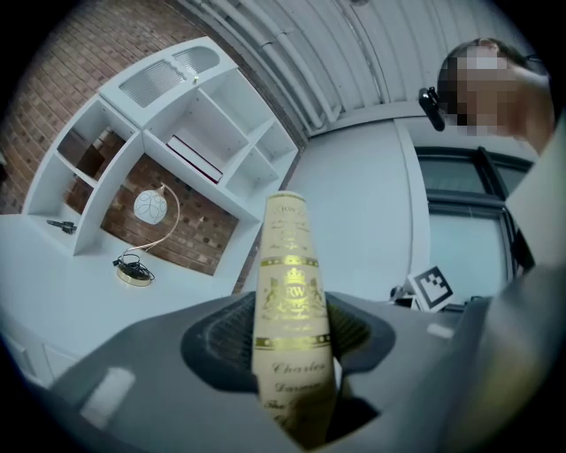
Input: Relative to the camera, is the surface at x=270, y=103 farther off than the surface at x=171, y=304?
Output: yes
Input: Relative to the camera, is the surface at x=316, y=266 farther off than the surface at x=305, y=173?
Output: no
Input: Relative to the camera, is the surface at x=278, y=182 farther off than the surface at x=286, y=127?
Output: no
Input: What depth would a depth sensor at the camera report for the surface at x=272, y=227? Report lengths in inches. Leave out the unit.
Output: 4.3
